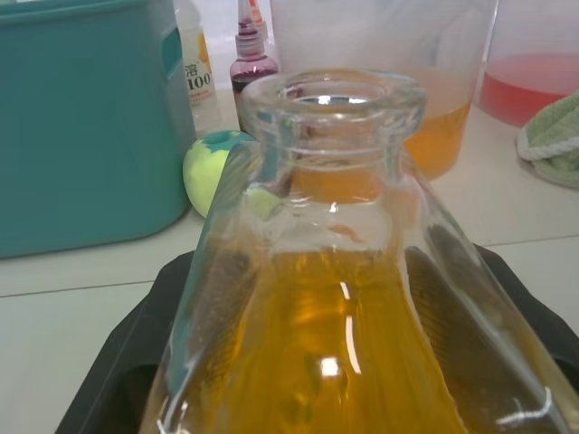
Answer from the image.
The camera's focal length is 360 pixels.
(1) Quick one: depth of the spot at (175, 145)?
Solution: roughly 0.232 m
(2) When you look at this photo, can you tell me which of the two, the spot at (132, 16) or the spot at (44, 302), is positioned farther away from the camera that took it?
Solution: the spot at (44, 302)
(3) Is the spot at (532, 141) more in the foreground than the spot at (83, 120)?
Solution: no
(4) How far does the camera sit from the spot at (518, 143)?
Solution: roughly 0.322 m
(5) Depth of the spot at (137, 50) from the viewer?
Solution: roughly 0.186 m
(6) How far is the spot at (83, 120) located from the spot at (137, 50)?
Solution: roughly 0.047 m
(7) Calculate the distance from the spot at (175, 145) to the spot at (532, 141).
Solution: roughly 0.297 m
